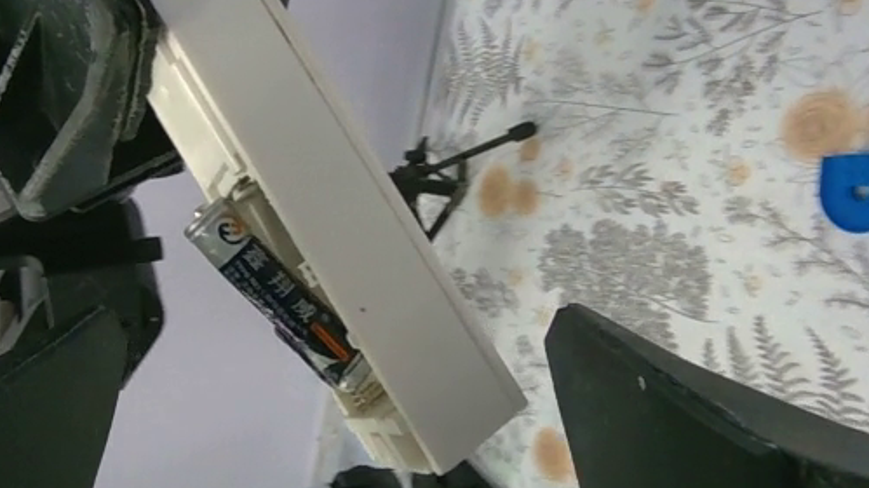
<question>Is it false or true that the blue blob seen at (868, 182) lies on the side of the battery seen at (309, 326) opposite the left? Format: JSON</question>
<answer>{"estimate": "true"}</answer>
<question>If a scanner read the photo column by column starting from the left, which would it reach first: the battery seen at (309, 326) or the blue blob seen at (868, 182)? Format: JSON</question>
<answer>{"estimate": "the battery"}</answer>
<question>At a constant speed, which of the battery seen at (309, 326) or the blue blob seen at (868, 182) would the camera reach later if heading straight for it? Format: JSON</question>
<answer>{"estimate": "the blue blob"}</answer>
